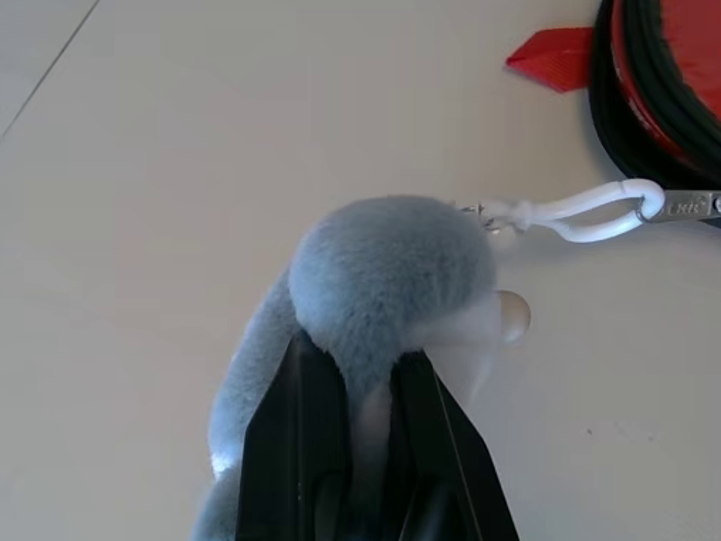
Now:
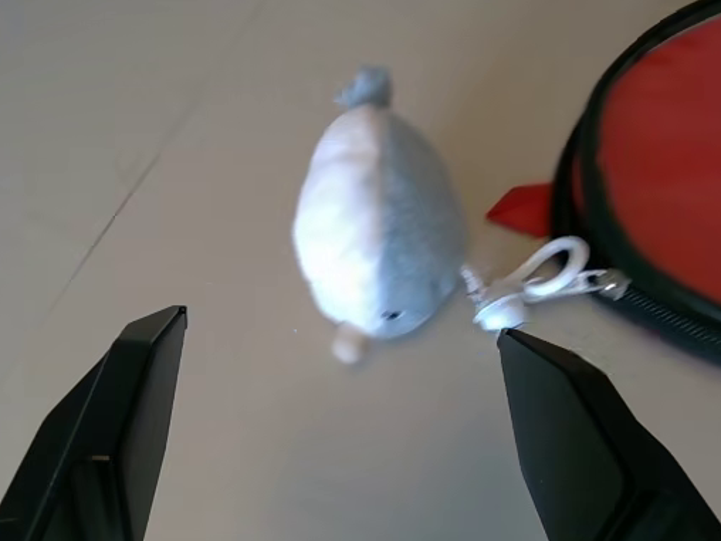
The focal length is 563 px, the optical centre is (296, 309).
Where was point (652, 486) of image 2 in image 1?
on the gripper
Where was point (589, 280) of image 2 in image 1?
moved
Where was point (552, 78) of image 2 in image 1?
out of view
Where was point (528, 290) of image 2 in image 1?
moved
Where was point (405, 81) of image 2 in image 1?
out of view
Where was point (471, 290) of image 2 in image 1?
moved
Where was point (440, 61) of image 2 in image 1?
out of view
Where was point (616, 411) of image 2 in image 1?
on the gripper
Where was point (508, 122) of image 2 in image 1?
out of view
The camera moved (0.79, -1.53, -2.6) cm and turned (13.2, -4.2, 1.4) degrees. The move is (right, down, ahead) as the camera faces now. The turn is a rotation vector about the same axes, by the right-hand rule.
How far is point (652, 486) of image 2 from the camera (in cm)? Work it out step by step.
Same point in image 1: it moves with the camera, so can't triangulate
Estimated depth ≈ 7.6 cm
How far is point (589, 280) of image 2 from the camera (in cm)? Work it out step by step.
Same point in image 1: it moved, so can't triangulate
Estimated depth ≈ 21.0 cm
